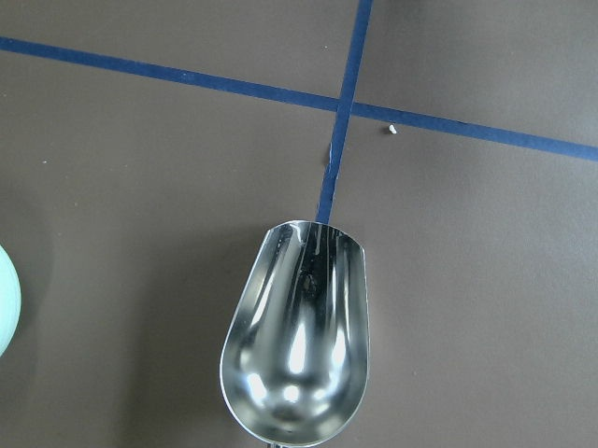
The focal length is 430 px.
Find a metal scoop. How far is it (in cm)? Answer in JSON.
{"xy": [293, 361], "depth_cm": 29.7}
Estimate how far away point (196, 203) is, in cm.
32.5
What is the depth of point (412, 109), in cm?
32.3
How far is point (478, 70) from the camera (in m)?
0.322
